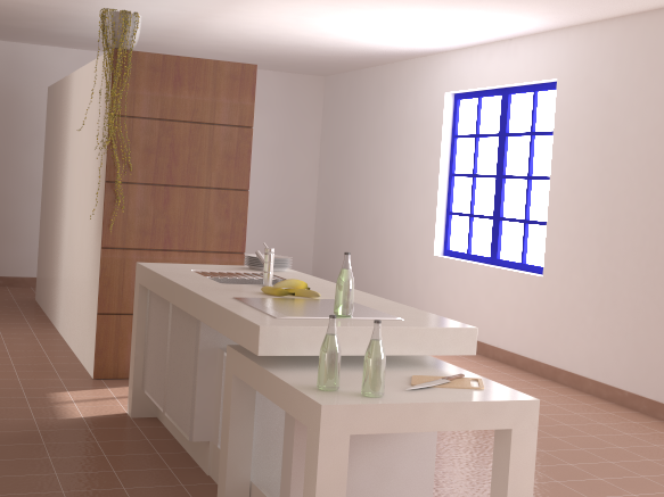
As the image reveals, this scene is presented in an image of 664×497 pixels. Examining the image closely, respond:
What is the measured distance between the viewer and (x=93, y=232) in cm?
641

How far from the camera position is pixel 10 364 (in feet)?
21.2

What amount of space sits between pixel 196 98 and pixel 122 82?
0.46 meters

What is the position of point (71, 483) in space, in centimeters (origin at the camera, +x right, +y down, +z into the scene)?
(-105, 95, 413)

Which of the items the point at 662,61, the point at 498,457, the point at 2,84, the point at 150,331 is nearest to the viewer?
the point at 498,457

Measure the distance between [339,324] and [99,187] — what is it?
3.23 metres

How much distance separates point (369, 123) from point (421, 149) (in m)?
1.27

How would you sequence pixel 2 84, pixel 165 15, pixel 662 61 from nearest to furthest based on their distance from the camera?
pixel 662 61
pixel 165 15
pixel 2 84

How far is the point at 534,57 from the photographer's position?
24.5 feet

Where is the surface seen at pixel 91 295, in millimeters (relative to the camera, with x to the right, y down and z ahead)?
(-1506, 291, 6380)

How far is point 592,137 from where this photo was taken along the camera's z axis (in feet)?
22.2

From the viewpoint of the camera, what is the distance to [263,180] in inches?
448

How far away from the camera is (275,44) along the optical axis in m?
9.10

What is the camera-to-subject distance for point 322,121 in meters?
11.5

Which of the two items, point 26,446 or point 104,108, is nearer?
point 26,446

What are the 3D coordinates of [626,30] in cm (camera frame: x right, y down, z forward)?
(191, -142, 647)

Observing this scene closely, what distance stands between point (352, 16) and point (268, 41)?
1803 millimetres

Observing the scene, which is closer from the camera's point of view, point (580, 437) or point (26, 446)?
point (26, 446)

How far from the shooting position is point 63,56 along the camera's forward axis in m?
10.5

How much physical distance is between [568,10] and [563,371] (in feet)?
8.04

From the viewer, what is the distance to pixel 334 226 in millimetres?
11083

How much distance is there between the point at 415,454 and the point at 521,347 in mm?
4099

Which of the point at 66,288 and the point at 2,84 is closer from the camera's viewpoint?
the point at 66,288
